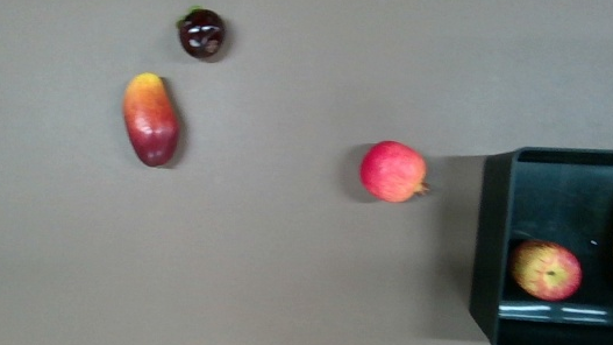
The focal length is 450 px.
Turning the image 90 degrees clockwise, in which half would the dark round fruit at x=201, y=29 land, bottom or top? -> Top.
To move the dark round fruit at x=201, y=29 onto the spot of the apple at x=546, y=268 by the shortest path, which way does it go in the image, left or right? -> Right.
